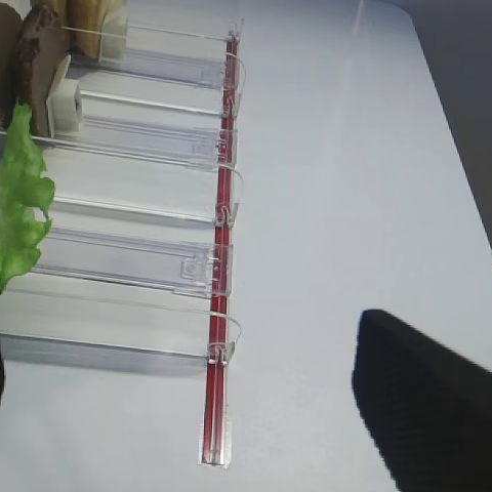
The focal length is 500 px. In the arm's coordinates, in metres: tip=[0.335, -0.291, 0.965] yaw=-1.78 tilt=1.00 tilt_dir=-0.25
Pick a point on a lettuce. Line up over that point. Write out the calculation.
Lettuce: at (5, 251)
Where the gripper would land: (157, 486)
Error right in the image ~ -0.082 m
Error up in the image ~ 0.095 m
Image right, in the arm's axes = (cos(yaw), sin(yaw)) = (cos(-1.78), sin(-1.78)) = (-0.208, -0.978)
Image up, in the arm's axes = (-sin(yaw), cos(yaw)) = (0.978, -0.208)
Move = error right * image right + error up * image up = -0.082 * (-0.208, -0.978) + 0.095 * (0.978, -0.208) = (0.110, 0.060) m
New position = tip + move = (0.335, -0.291) + (0.110, 0.060) = (0.445, -0.231) m
Distance to move = sqrt(0.110**2 + 0.060**2) = 0.125 m
Lined up already (within 0.02 m)? 0.125 >= 0.02, so no
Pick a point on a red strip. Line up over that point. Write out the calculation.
Red strip: at (214, 412)
Where the gripper would land: (157, 486)
Error right in the image ~ 0.031 m
Error up in the image ~ 0.037 m
Image right, in the arm's axes = (cos(yaw), sin(yaw)) = (cos(-1.78), sin(-1.78)) = (-0.208, -0.978)
Image up, in the arm's axes = (-sin(yaw), cos(yaw)) = (0.978, -0.208)
Move = error right * image right + error up * image up = 0.031 * (-0.208, -0.978) + 0.037 * (0.978, -0.208) = (0.030, -0.038) m
New position = tip + move = (0.335, -0.291) + (0.030, -0.038) = (0.365, -0.329) m
Distance to move = sqrt(0.030**2 + (-0.038)**2) = 0.048 m
Lined up already (within 0.02 m)? 0.048 >= 0.02, so no
